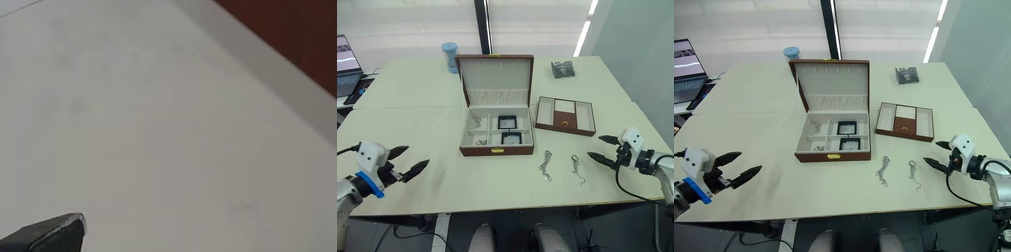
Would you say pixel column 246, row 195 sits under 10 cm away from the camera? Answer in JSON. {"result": false}
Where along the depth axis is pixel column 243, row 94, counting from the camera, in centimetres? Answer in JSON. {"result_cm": 22.5}
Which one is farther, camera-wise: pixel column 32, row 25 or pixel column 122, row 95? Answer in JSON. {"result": "pixel column 32, row 25"}
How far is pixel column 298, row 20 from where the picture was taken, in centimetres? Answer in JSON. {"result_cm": 21.5}
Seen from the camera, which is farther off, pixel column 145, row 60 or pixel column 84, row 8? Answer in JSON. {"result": "pixel column 84, row 8"}
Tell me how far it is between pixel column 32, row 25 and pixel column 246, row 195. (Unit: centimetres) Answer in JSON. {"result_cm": 18.7}
